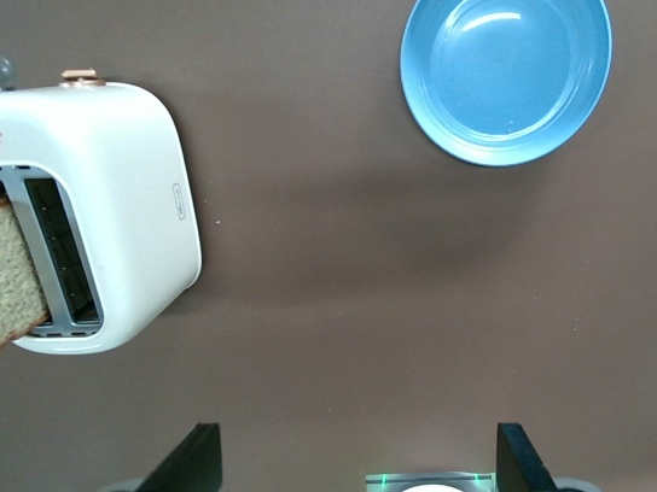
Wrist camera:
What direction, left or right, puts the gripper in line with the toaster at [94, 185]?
Left
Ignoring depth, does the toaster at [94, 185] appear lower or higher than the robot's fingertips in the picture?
Higher
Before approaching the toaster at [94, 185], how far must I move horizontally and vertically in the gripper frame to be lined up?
Left by 22.1 centimeters and up by 10.0 centimeters
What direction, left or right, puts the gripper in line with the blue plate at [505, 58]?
Right
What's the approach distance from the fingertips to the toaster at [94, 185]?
Approximately 20.6 centimeters
